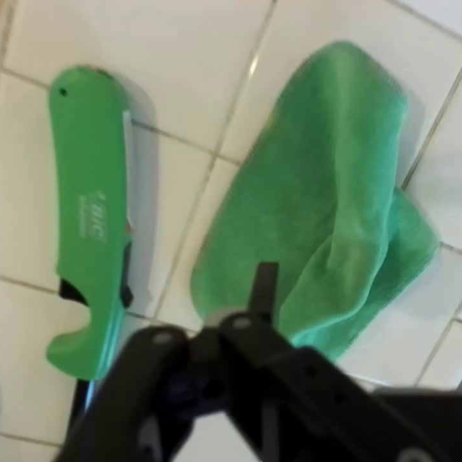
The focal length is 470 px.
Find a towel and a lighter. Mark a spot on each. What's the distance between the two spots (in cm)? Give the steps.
Towel: pixel (301, 212), depth ≈ 27.5 cm
Lighter: pixel (88, 206), depth ≈ 24.5 cm
Difference in the image plane ≈ 11.1 cm
Depth difference = 27.5 - 24.5 = 3.0 cm
Distance = √(difference in the image plane² + depth difference²) = √(11.1² + 3.0²) = 11.5 cm
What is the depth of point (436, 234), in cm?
30.3
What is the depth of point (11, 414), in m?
0.303
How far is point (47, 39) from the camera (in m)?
0.231
